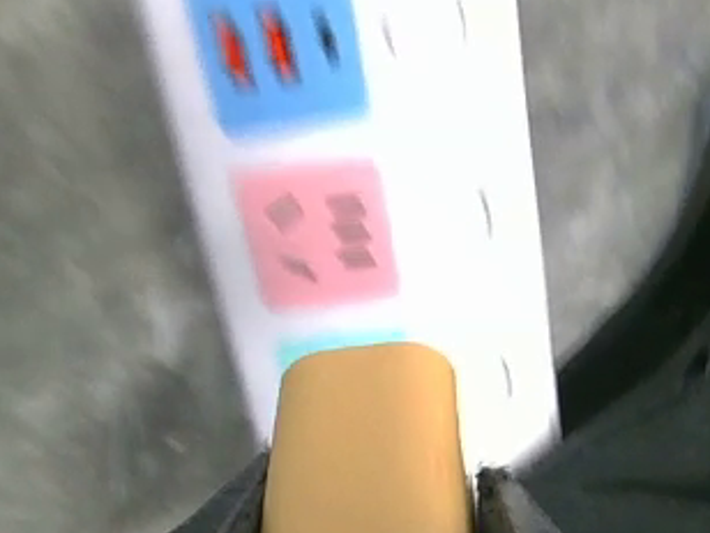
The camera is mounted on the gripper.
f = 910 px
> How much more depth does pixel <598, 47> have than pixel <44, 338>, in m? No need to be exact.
Pixel <598, 47> sits 0.16 m further back.
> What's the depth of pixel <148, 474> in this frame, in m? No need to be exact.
The depth is 0.26 m.
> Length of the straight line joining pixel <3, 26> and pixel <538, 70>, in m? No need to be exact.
The distance is about 0.21 m.
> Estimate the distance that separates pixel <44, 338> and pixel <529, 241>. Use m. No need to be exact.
My estimate is 0.13 m.
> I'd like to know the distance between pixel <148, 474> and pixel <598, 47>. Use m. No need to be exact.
The distance is about 0.27 m.
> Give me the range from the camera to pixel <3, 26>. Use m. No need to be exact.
The camera is 0.23 m from pixel <3, 26>.
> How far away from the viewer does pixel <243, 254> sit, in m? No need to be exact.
Depth: 0.21 m.
